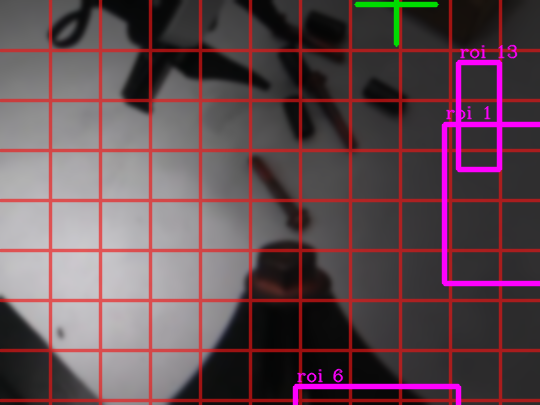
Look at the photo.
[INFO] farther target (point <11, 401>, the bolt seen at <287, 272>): point <11, 401>
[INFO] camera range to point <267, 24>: 32.7 cm
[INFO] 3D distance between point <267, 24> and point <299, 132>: 8.9 cm
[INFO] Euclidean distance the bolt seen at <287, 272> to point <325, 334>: 1.4 cm
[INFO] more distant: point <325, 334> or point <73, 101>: point <73, 101>
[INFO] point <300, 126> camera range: 37.6 cm
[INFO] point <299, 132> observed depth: 37.7 cm
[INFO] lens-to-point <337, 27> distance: 39.4 cm
